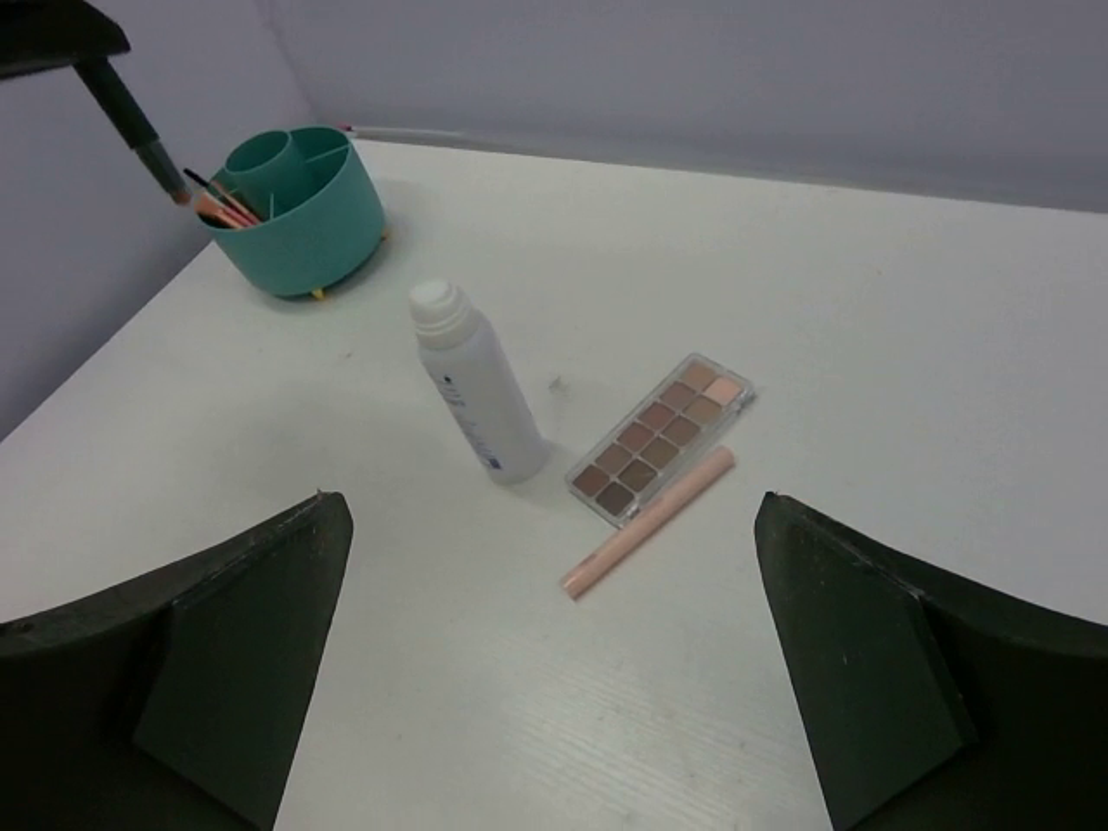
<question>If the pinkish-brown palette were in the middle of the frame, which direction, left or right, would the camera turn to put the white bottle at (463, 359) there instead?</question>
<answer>left</answer>
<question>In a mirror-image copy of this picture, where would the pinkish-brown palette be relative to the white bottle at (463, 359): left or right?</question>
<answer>left</answer>
